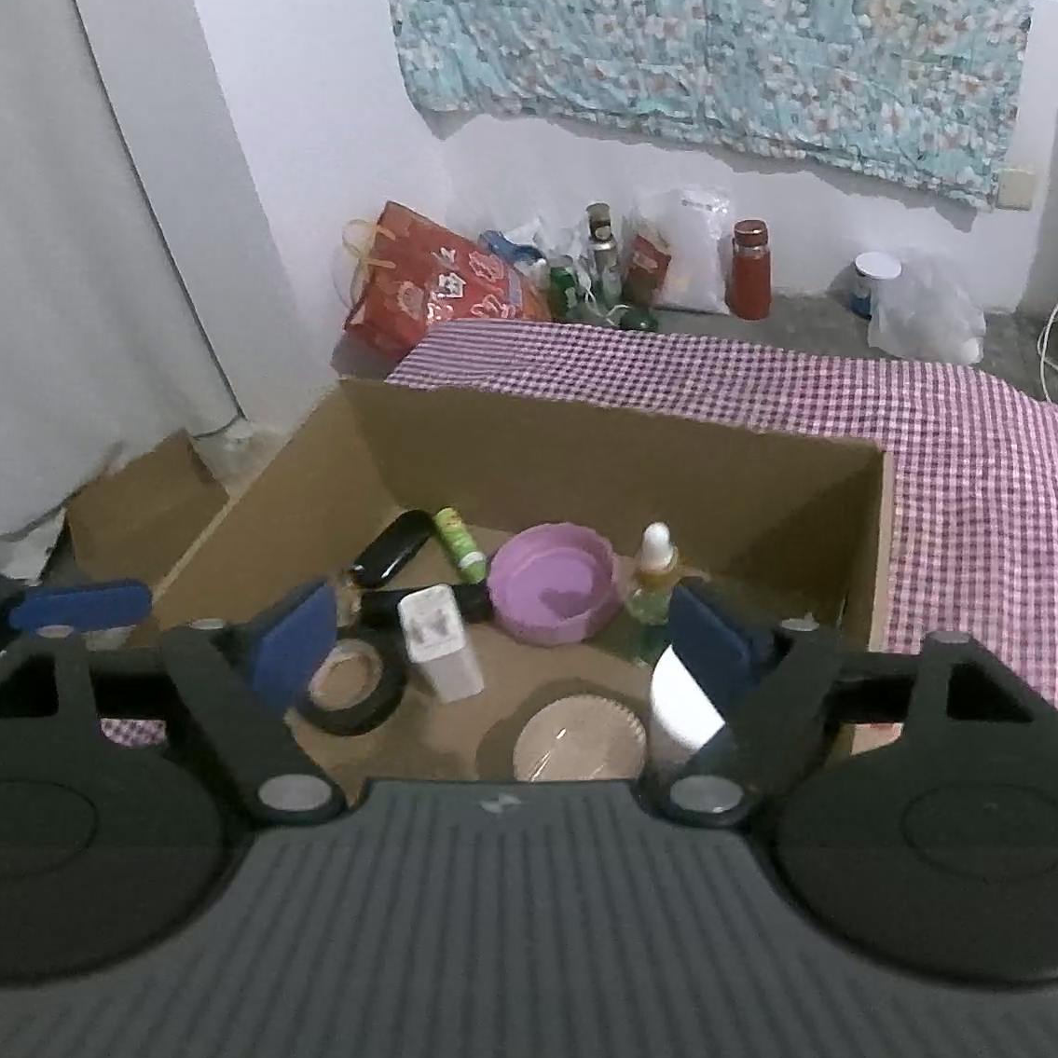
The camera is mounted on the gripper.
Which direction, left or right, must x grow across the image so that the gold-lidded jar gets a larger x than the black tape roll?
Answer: Right
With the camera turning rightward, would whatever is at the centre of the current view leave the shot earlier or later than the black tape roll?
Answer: Later
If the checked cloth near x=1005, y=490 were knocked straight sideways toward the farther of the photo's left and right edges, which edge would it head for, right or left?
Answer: Left
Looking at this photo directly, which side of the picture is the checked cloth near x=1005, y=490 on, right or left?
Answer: Right
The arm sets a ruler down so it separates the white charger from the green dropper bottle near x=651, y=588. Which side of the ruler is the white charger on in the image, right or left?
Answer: Left
